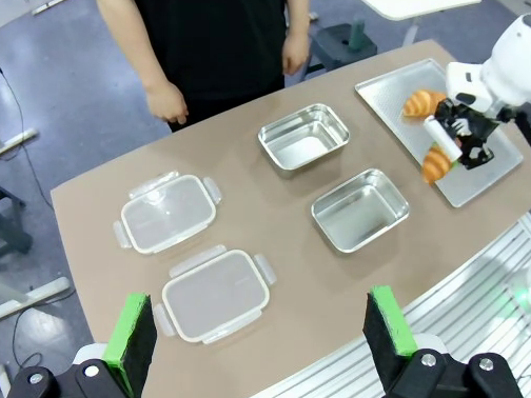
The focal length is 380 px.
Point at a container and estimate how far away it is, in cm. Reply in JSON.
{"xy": [306, 136], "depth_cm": 88.8}
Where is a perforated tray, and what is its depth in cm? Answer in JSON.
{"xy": [385, 93], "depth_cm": 95.7}
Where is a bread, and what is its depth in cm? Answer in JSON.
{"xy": [423, 103], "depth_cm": 88.8}
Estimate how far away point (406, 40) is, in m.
1.465
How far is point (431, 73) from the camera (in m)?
1.002
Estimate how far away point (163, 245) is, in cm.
74.8
